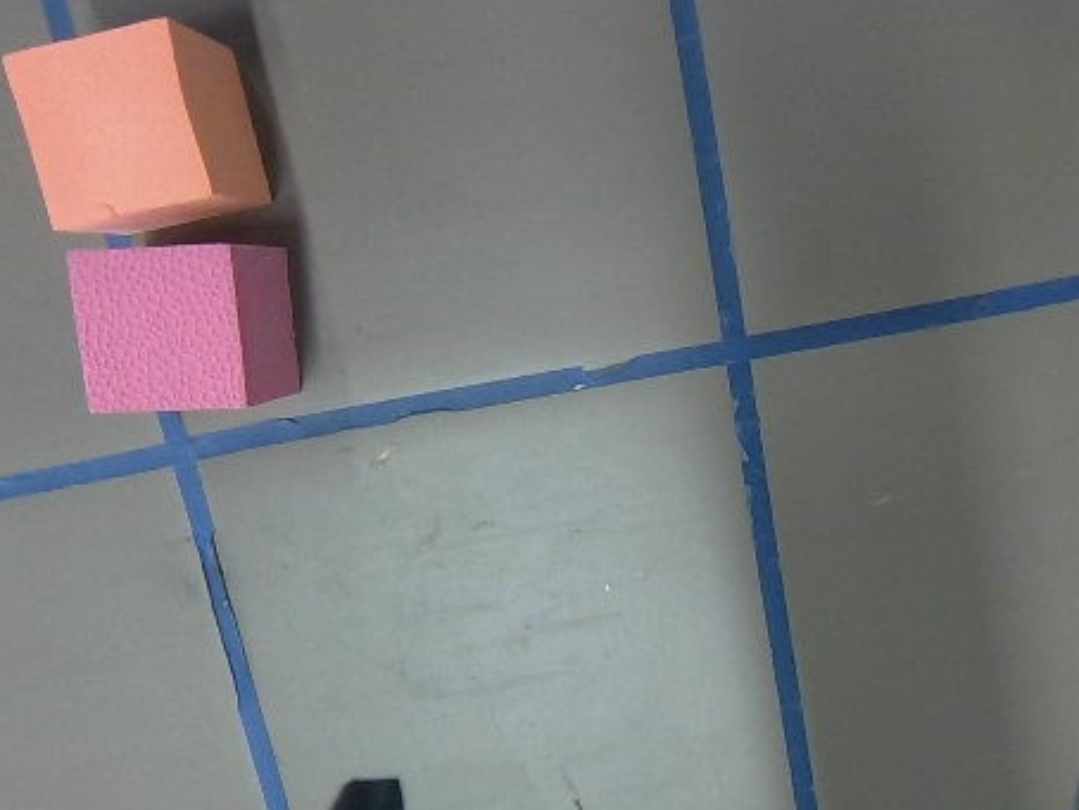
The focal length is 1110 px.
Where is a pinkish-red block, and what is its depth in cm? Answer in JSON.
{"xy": [188, 326], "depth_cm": 40.1}
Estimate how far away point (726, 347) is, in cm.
45.7
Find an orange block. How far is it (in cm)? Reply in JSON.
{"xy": [134, 112], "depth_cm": 38.4}
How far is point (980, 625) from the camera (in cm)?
48.4
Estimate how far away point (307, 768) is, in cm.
50.8
